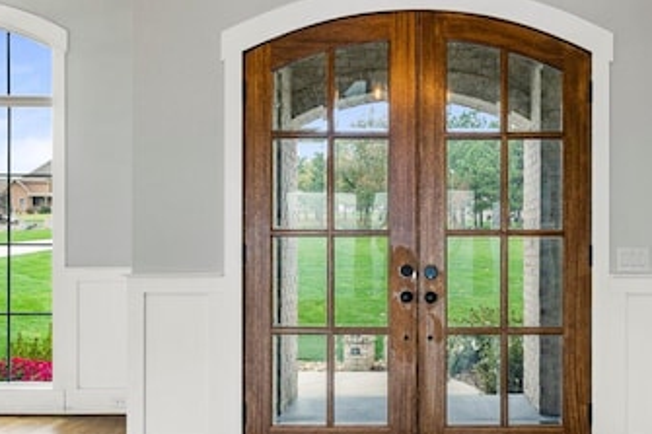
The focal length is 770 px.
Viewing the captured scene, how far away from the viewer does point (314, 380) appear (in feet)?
13.7

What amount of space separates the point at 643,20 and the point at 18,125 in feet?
14.2

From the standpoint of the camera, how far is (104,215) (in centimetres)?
566

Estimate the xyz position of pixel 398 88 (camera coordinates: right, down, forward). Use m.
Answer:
(0.39, -0.69, 4.14)

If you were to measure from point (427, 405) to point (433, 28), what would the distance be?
2.04 m

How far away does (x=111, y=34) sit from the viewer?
572 cm

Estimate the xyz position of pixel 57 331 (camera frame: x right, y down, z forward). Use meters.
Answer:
(-1.87, 0.82, 5.69)

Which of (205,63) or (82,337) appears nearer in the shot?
(205,63)

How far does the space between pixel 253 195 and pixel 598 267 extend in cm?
189

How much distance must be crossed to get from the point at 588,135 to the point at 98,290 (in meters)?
3.54

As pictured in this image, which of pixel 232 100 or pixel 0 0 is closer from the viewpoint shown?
pixel 232 100

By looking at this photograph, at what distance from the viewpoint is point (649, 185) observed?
3.94m

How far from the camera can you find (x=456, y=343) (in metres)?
4.10

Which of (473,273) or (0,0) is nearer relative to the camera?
(473,273)

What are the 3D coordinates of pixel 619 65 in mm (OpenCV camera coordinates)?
(1575, -817, 3984)

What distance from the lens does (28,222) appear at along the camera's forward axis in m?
5.86

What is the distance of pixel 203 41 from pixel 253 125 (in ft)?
1.72

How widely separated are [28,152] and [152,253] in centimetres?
207

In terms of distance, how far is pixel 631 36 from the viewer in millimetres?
3988

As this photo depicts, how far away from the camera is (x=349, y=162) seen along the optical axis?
4.20m

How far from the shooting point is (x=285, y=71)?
4258 millimetres
